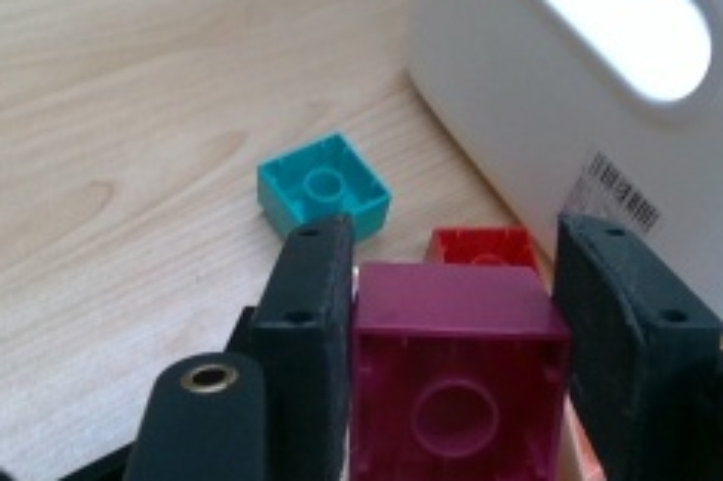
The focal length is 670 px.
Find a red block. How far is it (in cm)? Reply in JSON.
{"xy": [491, 246], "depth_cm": 21.3}
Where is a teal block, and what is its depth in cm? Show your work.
Location: (320, 182)
Edge pixels: (266, 220), (374, 175)
Size in the image = √((374 − 266)² + (220 − 175)²) = 117 px
Real size ≈ 3.8 cm
Distance = focal length × real size / size in the image = 670 × 3.8 / 117 = 21.8 cm
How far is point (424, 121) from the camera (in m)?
0.266
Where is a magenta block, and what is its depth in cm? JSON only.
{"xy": [473, 427], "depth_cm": 8.5}
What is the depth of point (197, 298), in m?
0.207
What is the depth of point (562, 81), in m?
0.183
